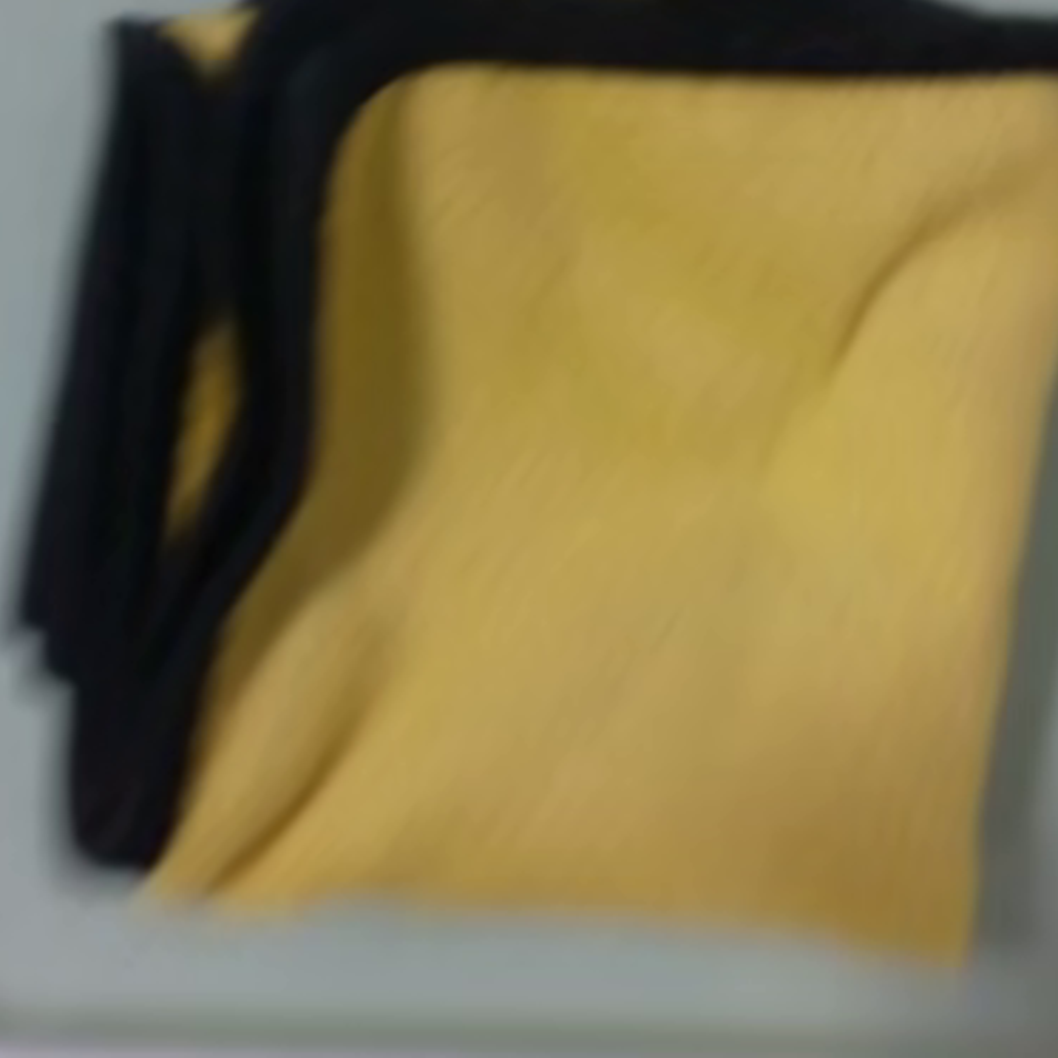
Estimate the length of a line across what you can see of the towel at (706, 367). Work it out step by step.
Physical size ~ 15.0 cm
Edges: (82, 267), (1043, 421)
Size in pixels = sqrt((1043 - 82)**2 + (421 - 267)**2) = 973 px
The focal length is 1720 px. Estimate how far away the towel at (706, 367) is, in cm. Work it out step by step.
Depth = focal length * physical size / size in pixels = 1720 * 15.0 / 973 = 26.5 cm
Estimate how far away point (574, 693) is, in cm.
26.4
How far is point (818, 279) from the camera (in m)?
0.268
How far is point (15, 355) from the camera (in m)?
0.278
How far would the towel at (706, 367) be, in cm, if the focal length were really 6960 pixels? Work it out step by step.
Depth = focal length * physical size / size in pixels = 6960 * 15.0 / 973 = 107.3 cm
